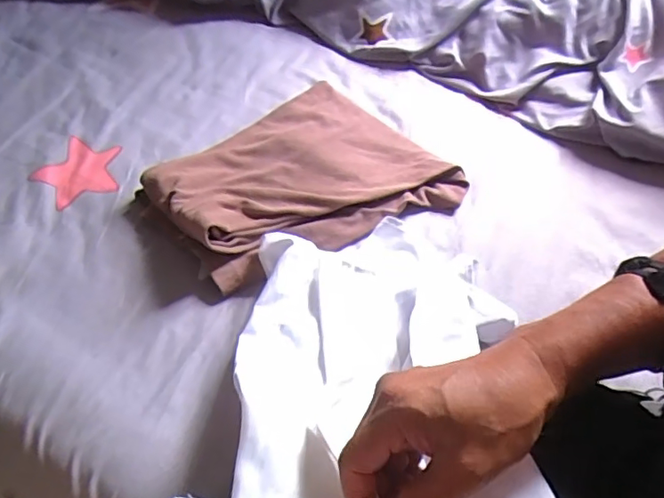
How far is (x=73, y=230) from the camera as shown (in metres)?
0.630

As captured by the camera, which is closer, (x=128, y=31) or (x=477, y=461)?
(x=477, y=461)

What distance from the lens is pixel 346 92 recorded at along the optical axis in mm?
788

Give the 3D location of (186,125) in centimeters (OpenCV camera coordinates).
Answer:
(-19.4, -16.4, 72.9)

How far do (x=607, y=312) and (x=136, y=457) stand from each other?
1.325 ft

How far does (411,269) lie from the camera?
580mm

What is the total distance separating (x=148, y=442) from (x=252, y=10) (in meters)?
0.698

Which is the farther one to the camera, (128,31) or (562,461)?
(128,31)

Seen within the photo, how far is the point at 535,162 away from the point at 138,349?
52.2 cm

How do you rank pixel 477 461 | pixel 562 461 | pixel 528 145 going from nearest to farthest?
pixel 477 461 < pixel 562 461 < pixel 528 145

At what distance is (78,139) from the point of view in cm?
71.8

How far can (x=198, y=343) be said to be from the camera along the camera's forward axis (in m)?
0.542

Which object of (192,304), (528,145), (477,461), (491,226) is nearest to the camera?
(477,461)

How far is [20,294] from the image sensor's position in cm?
57.4

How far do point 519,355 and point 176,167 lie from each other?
1.488 feet

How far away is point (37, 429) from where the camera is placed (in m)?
0.502

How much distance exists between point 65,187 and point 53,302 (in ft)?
0.548

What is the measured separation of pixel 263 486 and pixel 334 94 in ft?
1.738

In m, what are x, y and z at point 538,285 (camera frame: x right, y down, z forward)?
(0.220, 0.039, 0.582)

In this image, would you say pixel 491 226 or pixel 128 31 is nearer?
pixel 491 226

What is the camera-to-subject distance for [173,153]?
702mm

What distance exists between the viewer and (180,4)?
0.934 meters

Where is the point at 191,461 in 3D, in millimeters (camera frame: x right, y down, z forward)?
(-126, 191, 490)
